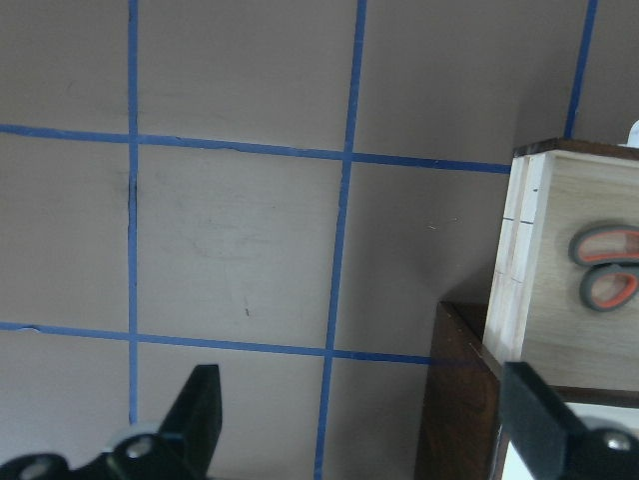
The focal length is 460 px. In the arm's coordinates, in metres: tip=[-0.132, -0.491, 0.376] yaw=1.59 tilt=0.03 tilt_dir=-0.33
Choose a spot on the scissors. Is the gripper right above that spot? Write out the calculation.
Scissors: at (604, 249)
Where the gripper would land: (336, 246)
Gap right in the image: about 0.255 m
Gap up in the image: about 0.009 m
Image right, in the arm's axes = (cos(yaw), sin(yaw)) = (cos(1.59), sin(1.59)) = (-0.019, 1.000)
Image up, in the arm's axes = (-sin(yaw), cos(yaw)) = (-1.000, -0.019)
Move = gap right * image right + gap up * image up = 0.255 * (-0.019, 1.000) + 0.009 * (-1.000, -0.019) = (-0.014, 0.255) m
Target = tip + move = (-0.132, -0.491) + (-0.014, 0.255) = (-0.146, -0.236) m
Length of the move = sqrt((-0.014)^2 + 0.255^2) = 0.255 m
Lined up (within 0.02 m)? 0.255 >= 0.02, so no
